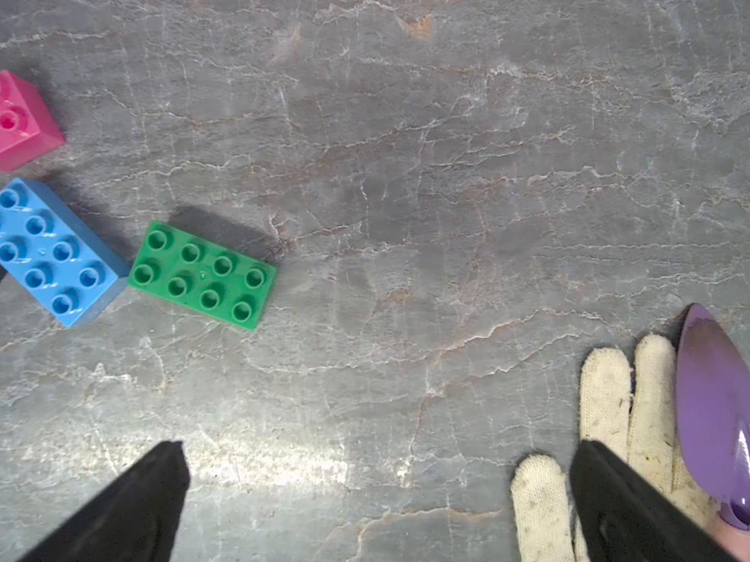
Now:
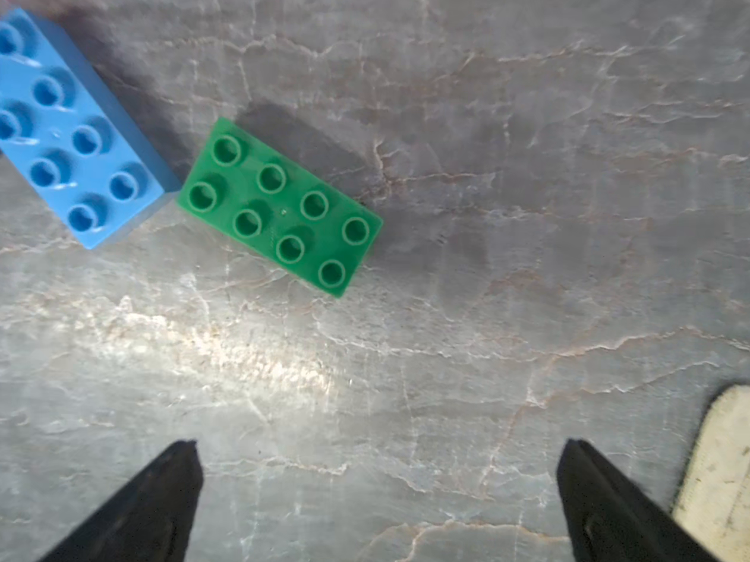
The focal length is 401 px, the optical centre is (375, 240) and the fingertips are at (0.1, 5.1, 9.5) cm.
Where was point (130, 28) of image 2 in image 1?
[91, 175]
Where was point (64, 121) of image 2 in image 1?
[47, 242]
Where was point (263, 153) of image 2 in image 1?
[182, 237]
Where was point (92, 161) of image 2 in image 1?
[66, 264]
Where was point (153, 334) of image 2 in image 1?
[122, 390]
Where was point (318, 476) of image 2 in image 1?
[267, 489]
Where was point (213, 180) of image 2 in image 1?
[149, 262]
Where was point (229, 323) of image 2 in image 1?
[179, 370]
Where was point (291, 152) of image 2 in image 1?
[209, 235]
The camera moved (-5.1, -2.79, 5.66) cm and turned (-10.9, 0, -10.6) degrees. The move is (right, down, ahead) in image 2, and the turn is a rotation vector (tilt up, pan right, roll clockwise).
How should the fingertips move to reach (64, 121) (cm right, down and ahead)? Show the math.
Same point in image 1: (47, 242)
Lens distortion: small, but non-square pixels can throw off triangulation
Estimated depth ≈ 12.5 cm
Right of the camera ≈ -9.8 cm
Down from the camera ≈ -3.5 cm
Offset = (right, down, depth) - fingertips = (-9.8, -3.5, 12.5) - (0.1, 5.1, 9.5) = (-9.9, -8.6, 3.0) cm
Would the fingertips close on that exact spot? no
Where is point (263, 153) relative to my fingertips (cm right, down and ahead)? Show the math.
Same point in image 1: (182, 237)
Lens distortion: small
Corrected for the turn = (182, 237) rotated by (10.9, 0, 10.6) degrees = (188, 123)
Disparity in x = 188 - 263 = -75 px
Pixels from centre = 188 - 375 = -187 px
Depth = (focal length · move right - pixels from centre · move ahead) / disparity = (401 · (-5.1) - (-187) · 5.66) / (-75) = (-2045.1 - (-1058.42)) / (-75) = -986.68 / (-75) = 13.2 cm
Right of the camera ≈ -3.7 cm
Down from the camera ≈ -2.7 cm
Offset = (right, down, depth) - fingertips = (-3.7, -2.7, 13.2) - (0.1, 5.1, 9.5) = (-3.8, -7.8, 3.7) cm
Would the fingertips close on that exact spot? no
